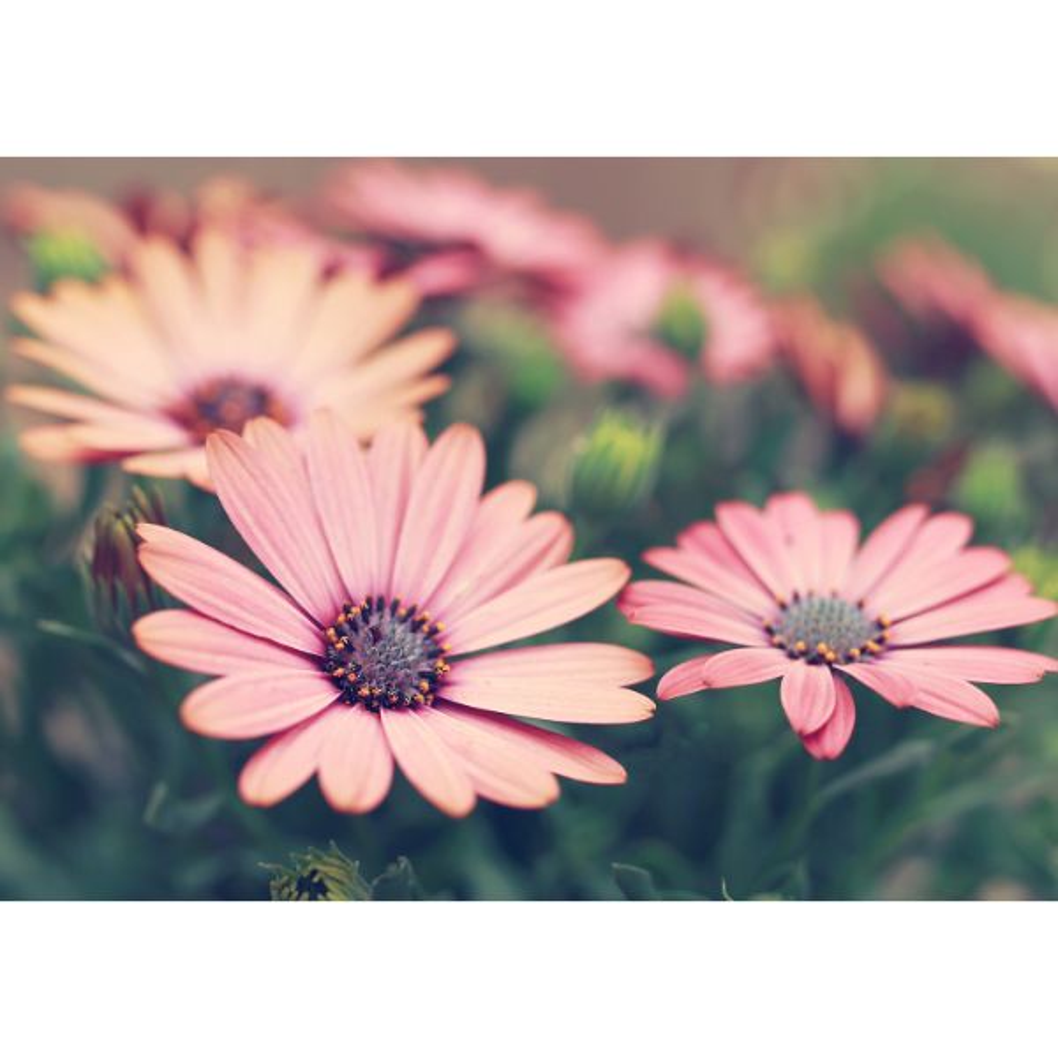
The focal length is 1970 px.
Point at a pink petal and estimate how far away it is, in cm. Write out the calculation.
Position in the image: (547, 697)
Edges: (441, 686), (653, 709)
Size in the image = sqrt((653 - 441)**2 + (709 - 686)**2) = 213 px
Real size ~ 2.4 cm
Distance from the camera = focal length * real size / size in the image = 1970 * 2.4 / 213 = 22.2 cm
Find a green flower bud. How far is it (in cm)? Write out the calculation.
Position in the image: (120, 561)
Edges: (111, 630), (134, 487)
Size in the image = sqrt((134 - 111)**2 + (630 - 487)**2) = 145 px
Real size ~ 1.7 cm
Distance from the camera = focal length * real size / size in the image = 1970 * 1.7 / 145 = 23.1 cm
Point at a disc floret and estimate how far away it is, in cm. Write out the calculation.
Position in the image: (385, 655)
Edges: (325, 635), (447, 672)
Size in the image = sqrt((447 - 325)**2 + (672 - 635)**2) = 127 px
Real size ~ 1.5 cm
Distance from the camera = focal length * real size / size in the image = 1970 * 1.5 / 127 = 23.3 cm
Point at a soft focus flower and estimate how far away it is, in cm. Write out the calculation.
Position in the image: (388, 623)
Edges: (141, 528), (642, 718)
Size in the image = sqrt((642 - 141)**2 + (718 - 528)**2) = 536 px
Real size ~ 6.2 cm
Distance from the camera = focal length * real size / size in the image = 1970 * 6.2 / 536 = 22.8 cm
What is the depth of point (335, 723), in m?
0.215
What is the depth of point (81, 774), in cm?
28.8
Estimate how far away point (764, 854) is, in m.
0.247
